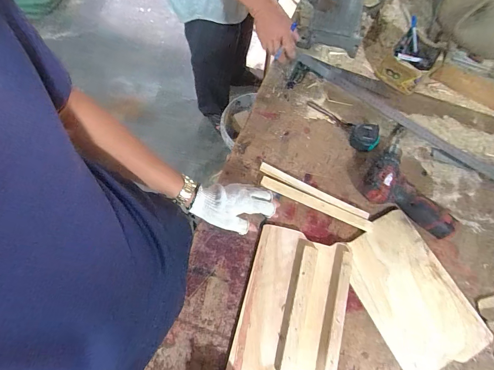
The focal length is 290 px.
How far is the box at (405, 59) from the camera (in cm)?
73.1
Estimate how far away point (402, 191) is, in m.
0.602
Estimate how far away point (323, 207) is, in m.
0.628
